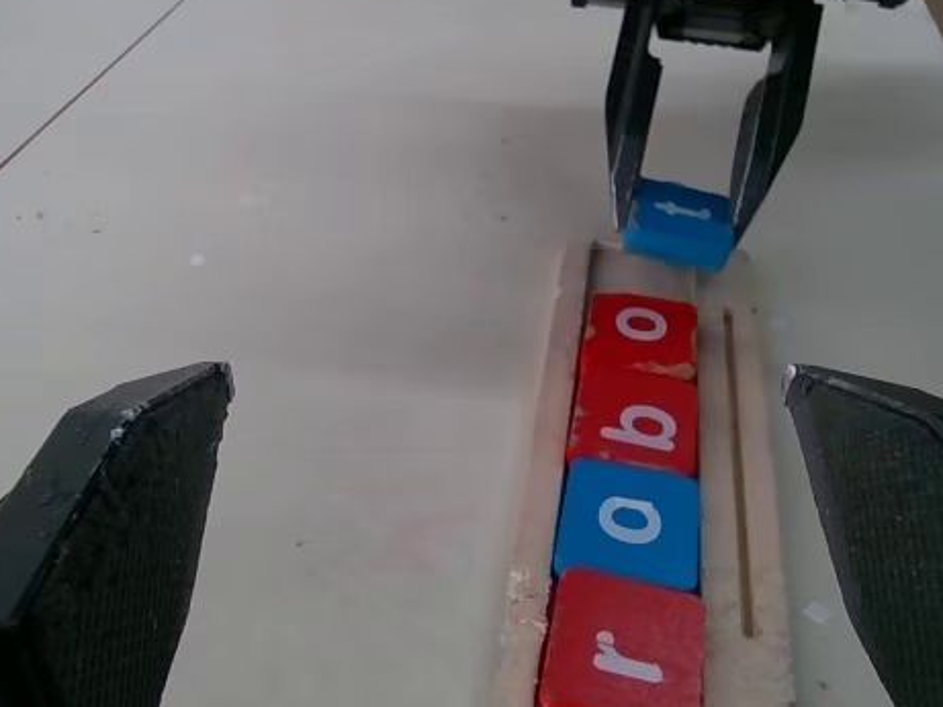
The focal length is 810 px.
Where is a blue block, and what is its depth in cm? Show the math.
Pixel: (629, 524)
Edge pixels: (561, 515), (699, 532)
Size in the image = sqrt((699 - 561)**2 + (532 - 515)**2) = 139 px
True size ~ 3.1 cm
Depth = focal length * true size / size in the image = 810 * 3.1 / 139 = 18.1 cm
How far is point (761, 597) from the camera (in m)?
0.175
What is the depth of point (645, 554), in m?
0.179
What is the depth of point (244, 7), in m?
0.419
